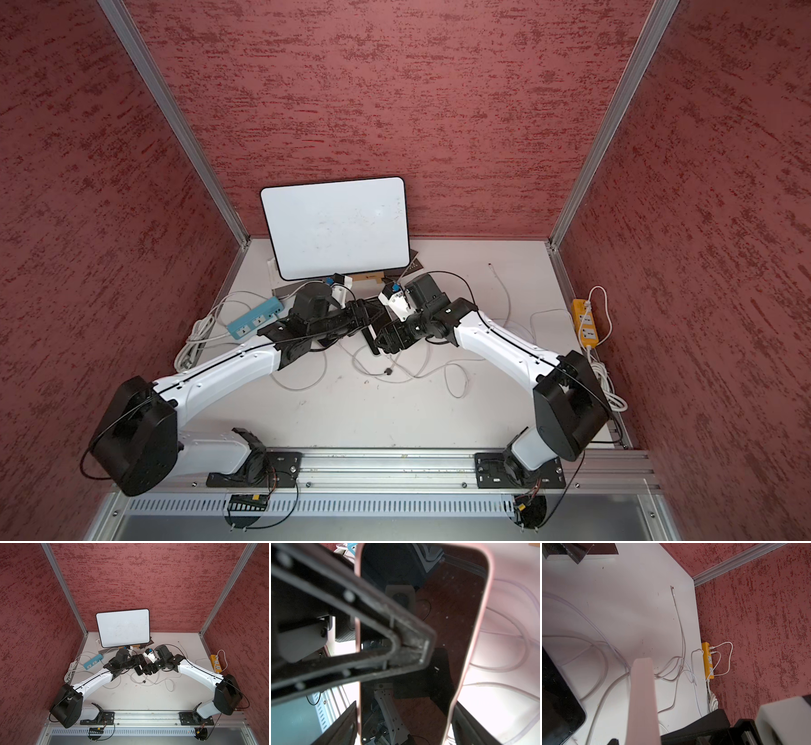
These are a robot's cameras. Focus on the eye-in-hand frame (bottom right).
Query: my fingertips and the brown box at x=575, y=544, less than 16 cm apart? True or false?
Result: false
